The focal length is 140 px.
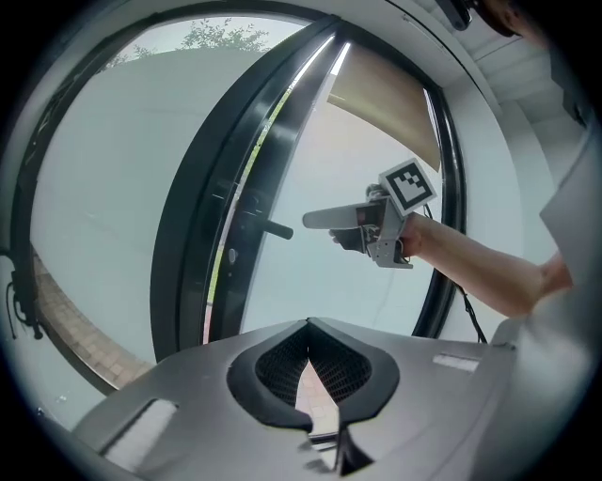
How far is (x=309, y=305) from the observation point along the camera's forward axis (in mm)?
349

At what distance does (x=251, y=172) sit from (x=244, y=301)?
0.990 feet

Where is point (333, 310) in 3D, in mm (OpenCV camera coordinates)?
(82, 192, 362)

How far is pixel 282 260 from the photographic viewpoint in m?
0.33

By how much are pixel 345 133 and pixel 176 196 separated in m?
0.48

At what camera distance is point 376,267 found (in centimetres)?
38.9

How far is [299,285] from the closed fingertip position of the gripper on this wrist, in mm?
241

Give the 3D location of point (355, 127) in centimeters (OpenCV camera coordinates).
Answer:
(17.2, -38.2, 38.3)

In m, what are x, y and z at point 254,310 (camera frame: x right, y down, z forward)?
(-0.121, 0.172, 0.319)

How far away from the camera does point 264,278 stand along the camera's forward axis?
1.066ft

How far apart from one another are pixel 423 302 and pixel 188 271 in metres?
0.77

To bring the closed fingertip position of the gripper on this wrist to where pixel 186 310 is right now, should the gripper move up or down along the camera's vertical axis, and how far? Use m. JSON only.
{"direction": "down", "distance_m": 0.084}

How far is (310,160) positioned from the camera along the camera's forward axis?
349mm

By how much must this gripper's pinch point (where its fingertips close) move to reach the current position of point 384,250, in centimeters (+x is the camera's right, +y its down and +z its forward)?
(10.8, -4.0, 7.8)

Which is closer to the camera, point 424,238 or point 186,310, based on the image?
point 424,238

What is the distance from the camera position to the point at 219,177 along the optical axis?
0.23 meters

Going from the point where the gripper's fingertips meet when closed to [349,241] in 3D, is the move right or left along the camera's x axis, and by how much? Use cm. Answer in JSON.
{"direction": "right", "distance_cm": 7.1}

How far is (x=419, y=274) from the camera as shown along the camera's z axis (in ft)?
1.43

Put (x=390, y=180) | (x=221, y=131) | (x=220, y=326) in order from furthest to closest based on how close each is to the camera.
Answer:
(x=220, y=326), (x=221, y=131), (x=390, y=180)

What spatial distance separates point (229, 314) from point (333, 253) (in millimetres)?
299

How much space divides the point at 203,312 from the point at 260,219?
252 millimetres

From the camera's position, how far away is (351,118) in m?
0.38

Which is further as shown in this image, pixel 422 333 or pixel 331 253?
pixel 422 333

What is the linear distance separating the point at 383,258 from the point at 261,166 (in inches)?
12.42

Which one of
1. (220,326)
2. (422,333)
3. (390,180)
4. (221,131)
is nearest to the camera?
(390,180)

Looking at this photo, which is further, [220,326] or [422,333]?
[422,333]

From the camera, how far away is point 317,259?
35.3cm
